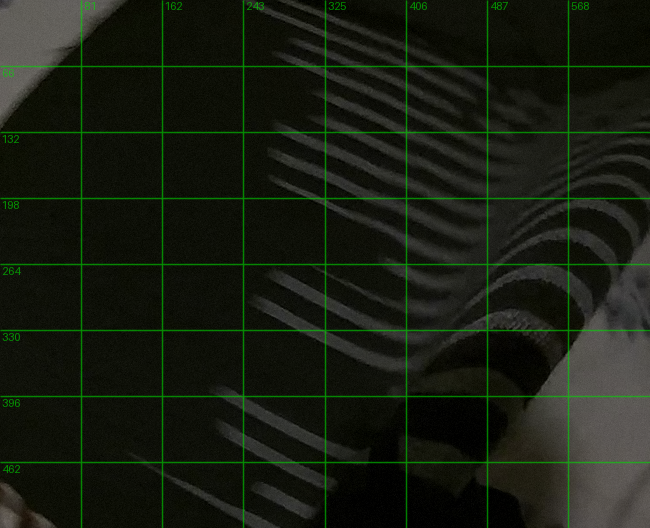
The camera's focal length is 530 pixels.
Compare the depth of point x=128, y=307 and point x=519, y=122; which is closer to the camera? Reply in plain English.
Of point x=128, y=307 and point x=519, y=122, the one in front from the camera's view is point x=128, y=307.
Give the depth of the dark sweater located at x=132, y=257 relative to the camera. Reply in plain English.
The distance from the camera to the dark sweater located at x=132, y=257 is 27.0 cm.
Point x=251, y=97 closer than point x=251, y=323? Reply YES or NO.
NO
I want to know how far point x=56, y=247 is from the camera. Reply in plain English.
Point x=56, y=247 sits 27.3 cm from the camera.
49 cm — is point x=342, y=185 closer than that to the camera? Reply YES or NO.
YES
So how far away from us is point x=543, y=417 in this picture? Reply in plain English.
The distance between the lens and point x=543, y=417 is 26.7 cm.
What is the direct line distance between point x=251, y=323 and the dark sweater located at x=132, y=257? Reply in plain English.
Taking depth into account, point x=251, y=323 and the dark sweater located at x=132, y=257 are 7.5 cm apart.
